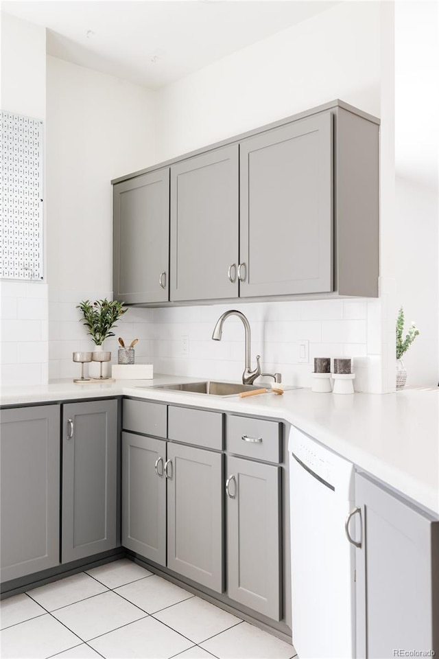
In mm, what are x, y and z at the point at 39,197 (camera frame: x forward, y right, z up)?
(3066, -991, 727)

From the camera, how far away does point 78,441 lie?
2.75m

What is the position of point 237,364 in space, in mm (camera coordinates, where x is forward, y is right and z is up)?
(3268, 107, -203)

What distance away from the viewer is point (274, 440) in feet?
7.14

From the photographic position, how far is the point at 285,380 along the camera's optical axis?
3014 millimetres

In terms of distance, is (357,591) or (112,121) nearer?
(357,591)

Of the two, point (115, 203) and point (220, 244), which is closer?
point (220, 244)

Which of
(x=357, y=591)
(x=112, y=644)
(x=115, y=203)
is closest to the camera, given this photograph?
(x=357, y=591)

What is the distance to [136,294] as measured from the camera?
3.45 metres

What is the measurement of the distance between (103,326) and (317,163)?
1.69 metres

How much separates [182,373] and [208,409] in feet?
3.87

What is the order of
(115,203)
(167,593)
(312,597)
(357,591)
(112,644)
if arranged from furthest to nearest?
1. (115,203)
2. (167,593)
3. (112,644)
4. (312,597)
5. (357,591)

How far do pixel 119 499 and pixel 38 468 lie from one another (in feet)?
1.72

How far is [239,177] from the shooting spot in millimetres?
2803

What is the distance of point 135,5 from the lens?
9.26 feet

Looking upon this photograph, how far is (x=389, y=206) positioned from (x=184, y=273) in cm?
114

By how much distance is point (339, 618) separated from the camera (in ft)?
4.80

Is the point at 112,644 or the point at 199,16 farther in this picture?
the point at 199,16

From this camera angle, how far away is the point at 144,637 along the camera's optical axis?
7.24ft

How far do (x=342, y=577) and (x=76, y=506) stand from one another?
1.67m

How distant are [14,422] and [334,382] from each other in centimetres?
150

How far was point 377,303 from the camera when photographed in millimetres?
2623

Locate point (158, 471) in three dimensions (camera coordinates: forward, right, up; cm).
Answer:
(272, -30, -69)
